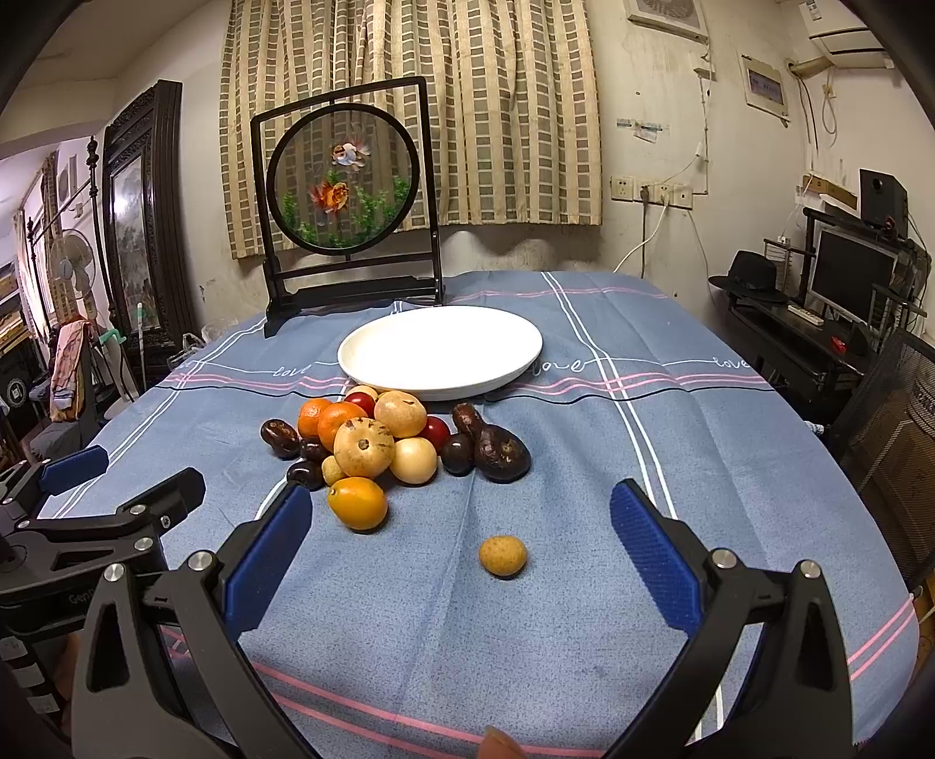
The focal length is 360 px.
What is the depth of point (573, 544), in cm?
20.7
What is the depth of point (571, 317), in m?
0.528
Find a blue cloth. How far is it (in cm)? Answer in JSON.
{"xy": [391, 647], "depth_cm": 15.4}
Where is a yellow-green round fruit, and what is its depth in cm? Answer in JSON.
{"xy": [501, 554], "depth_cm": 19.2}
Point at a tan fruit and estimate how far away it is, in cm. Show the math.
Location: (362, 441)
Edges: (333, 448), (394, 448)
Apparent span = 394 - 333 = 61 px
Real span ≈ 4.4 cm
Distance from the camera = focal length · real span / apparent span = 360 · 4.4 / 61 = 26.0 cm
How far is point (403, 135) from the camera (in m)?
0.521
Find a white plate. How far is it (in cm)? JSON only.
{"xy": [443, 351], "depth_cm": 47.5}
